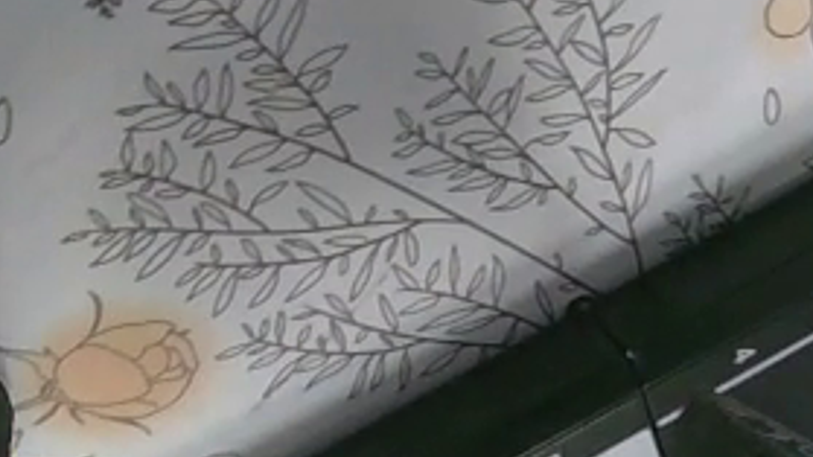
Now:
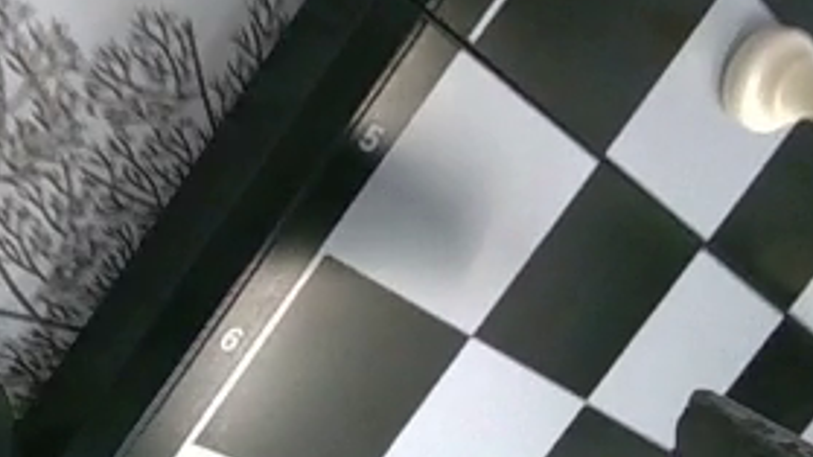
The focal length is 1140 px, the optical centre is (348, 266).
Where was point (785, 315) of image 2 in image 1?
out of view
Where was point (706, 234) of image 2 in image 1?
out of view
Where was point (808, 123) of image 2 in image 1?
out of view
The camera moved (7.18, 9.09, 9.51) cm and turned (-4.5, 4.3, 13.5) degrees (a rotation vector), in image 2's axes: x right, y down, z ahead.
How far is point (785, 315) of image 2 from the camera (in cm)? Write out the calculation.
In image 1: out of view, so can't triangulate
Depth ≈ 20.7 cm
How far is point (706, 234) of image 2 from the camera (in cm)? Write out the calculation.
In image 1: out of view, so can't triangulate
Depth ≈ 18.6 cm
